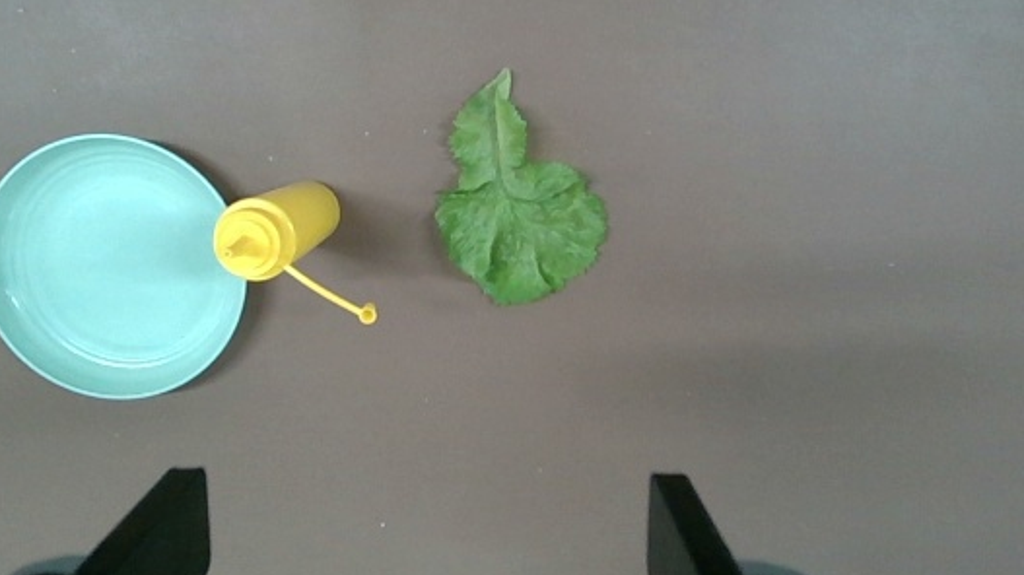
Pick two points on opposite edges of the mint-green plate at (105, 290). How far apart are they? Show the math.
True span ≈ 19.6 cm
Edges: (73, 139), (140, 396)
Span in pixels = sqrt((140 - 73)^2 + (396 - 139)^2) = 266 px
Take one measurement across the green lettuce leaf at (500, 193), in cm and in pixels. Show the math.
True span ≈ 14.2 cm
Edges: (453, 128), (564, 283)
Span in pixels = sqrt((564 - 453)^2 + (283 - 128)^2) = 191 px
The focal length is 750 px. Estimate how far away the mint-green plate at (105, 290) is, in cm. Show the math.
Depth = focal length * true span / span in pixels = 750 * 19.6 / 266 = 55.3 cm
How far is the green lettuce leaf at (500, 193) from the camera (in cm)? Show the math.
Depth = focal length * true span / span in pixels = 750 * 14.2 / 191 = 55.8 cm
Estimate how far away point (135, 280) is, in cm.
56.6
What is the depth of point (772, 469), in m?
0.593
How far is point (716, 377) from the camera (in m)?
0.582
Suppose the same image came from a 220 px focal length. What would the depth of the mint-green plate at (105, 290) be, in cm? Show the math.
Depth = focal length * true span / span in pixels = 220 * 19.6 / 266 = 16.2 cm
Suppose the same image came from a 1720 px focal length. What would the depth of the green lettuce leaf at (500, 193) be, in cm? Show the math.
Depth = focal length * true span / span in pixels = 1720 * 14.2 / 191 = 127.9 cm
